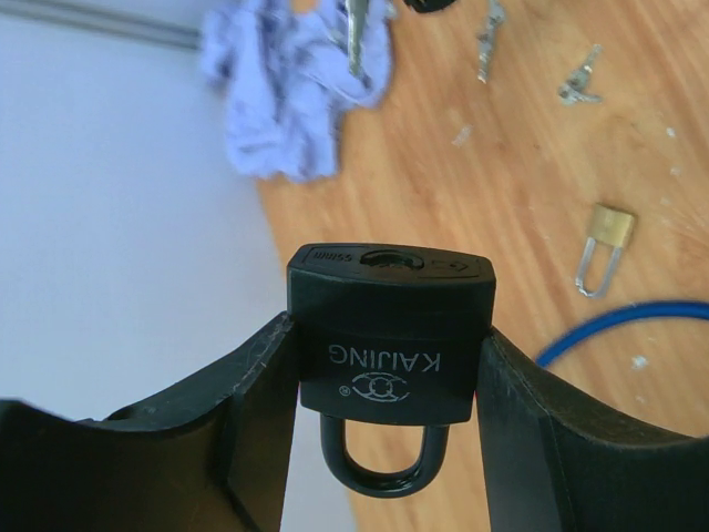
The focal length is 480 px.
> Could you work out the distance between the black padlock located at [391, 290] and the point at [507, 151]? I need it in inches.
13.4
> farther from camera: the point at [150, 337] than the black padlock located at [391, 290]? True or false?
true
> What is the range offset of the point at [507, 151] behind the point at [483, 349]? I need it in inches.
11.5
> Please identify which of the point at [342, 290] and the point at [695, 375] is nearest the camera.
point at [342, 290]
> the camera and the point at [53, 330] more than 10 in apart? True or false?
true
